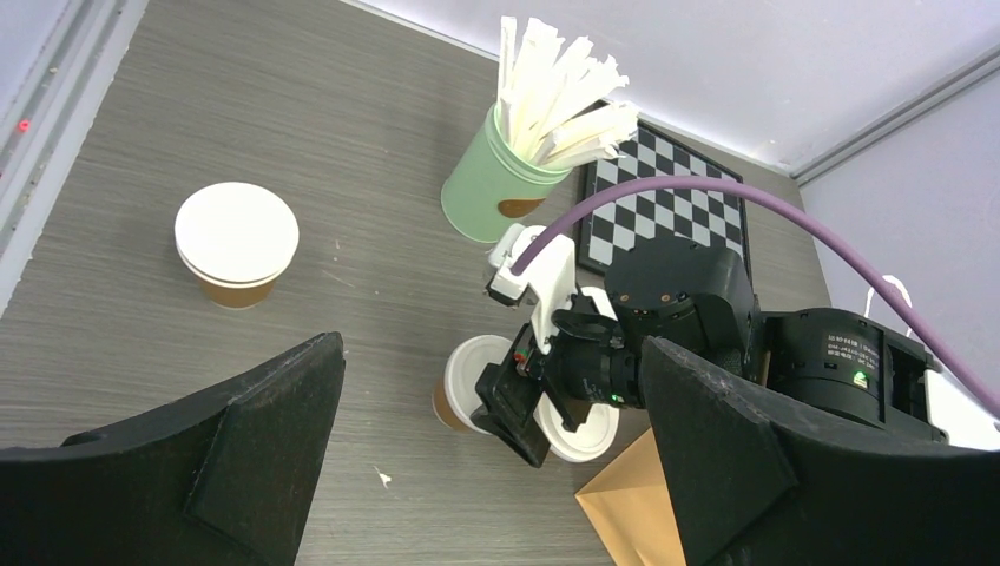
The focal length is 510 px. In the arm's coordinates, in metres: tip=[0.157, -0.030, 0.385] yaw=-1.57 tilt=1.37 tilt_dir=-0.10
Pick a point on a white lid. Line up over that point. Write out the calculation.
White lid: at (234, 224)
Where the gripper would land: (315, 479)
Offset right in the picture ≈ -0.105 m
Offset up in the picture ≈ 0.174 m
Picture right, in the arm's axes = (cos(yaw), sin(yaw)) = (cos(-1.57), sin(-1.57)) = (0.001, -1.000)
Picture up, in the arm's axes = (-sin(yaw), cos(yaw)) = (1.000, 0.001)
Move = offset right × picture right + offset up × picture up = -0.105 × (0.001, -1.000) + 0.174 × (1.000, 0.001) = (0.174, 0.105) m
New position = tip + move = (0.157, -0.030) + (0.174, 0.105) = (0.331, 0.075) m
Length of the move = √(0.174² + 0.105²) = 0.203 m
Lined up to begin with (within 0.02 m)? 0.203 ≥ 0.02, so no
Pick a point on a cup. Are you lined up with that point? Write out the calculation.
Cup: at (498, 188)
Where the gripper would land: (315, 479)
Offset right in the picture ≈ 0.126 m
Offset up in the picture ≈ 0.285 m
Picture right, in the arm's axes = (cos(yaw), sin(yaw)) = (cos(-1.57), sin(-1.57)) = (0.001, -1.000)
Picture up, in the arm's axes = (-sin(yaw), cos(yaw)) = (1.000, 0.001)
Move = offset right × picture right + offset up × picture up = 0.126 × (0.001, -1.000) + 0.285 × (1.000, 0.001) = (0.285, -0.126) m
New position = tip + move = (0.157, -0.030) + (0.285, -0.126) = (0.442, -0.156) m
Length of the move = √(0.285² + (-0.126)²) = 0.312 m
Lined up (within 0.02 m)? 0.312 ≥ 0.02, so no
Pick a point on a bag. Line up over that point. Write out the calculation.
Bag: at (623, 498)
Where the gripper would land: (315, 479)
Offset right in the picture ≈ 0.277 m
Offset up in the picture ≈ -0.012 m
Picture right, in the arm's axes = (cos(yaw), sin(yaw)) = (cos(-1.57), sin(-1.57)) = (0.001, -1.000)
Picture up, in the arm's axes = (-sin(yaw), cos(yaw)) = (1.000, 0.001)
Move = offset right × picture right + offset up × picture up = 0.277 × (0.001, -1.000) + (-0.012) × (1.000, 0.001) = (-0.012, -0.277) m
New position = tip + move = (0.157, -0.030) + (-0.012, -0.277) = (0.145, -0.307) m
Length of the move = √((-0.012)² + (-0.277)²) = 0.277 m
Lined up to begin with (within 0.02 m)? 0.277 ≥ 0.02, so no
